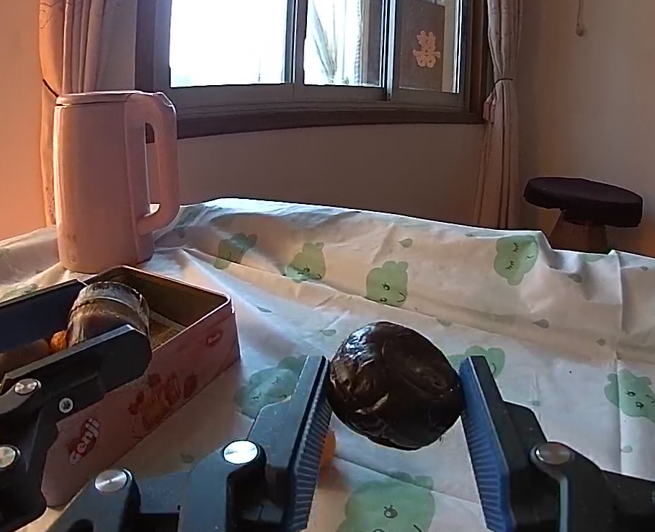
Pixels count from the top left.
How much distance separates the camera from the surface at (499, 289)? Reply in plain English.
About 37.4 cm.
Kindly provide the distance between the surface at (366, 168) and the surface at (71, 357). Reply in plain English.
About 173.3 cm apart.
Verify: the surface at (71, 357) has smaller depth from the camera than the surface at (226, 451).
no
Going by depth from the camera, is the surface at (223, 169) the nearer one relative to the surface at (212, 346)?
no
From the camera, how far is the surface at (366, 168)? Reply in plain English.
About 178.1 cm from the camera.
Tell me how far into the scene the surface at (171, 47) sits, measured from the camera. Reply in plain English.
The surface at (171, 47) sits about 117.2 cm away.
Now find how far the surface at (212, 346) is from the surface at (499, 289). Reply in plain English.
approx 24.8 cm
